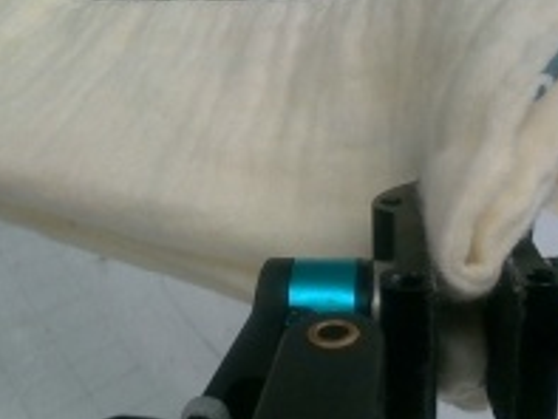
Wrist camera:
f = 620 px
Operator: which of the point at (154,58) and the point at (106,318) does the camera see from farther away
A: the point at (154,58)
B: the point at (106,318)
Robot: B
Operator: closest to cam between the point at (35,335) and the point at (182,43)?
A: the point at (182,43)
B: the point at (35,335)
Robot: A
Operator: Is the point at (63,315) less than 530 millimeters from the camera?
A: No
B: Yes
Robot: B
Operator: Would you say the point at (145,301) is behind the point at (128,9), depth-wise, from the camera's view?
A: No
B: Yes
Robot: B
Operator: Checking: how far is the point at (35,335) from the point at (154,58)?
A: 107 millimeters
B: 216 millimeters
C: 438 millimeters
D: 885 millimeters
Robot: B
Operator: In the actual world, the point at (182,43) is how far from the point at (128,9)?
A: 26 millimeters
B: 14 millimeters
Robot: A
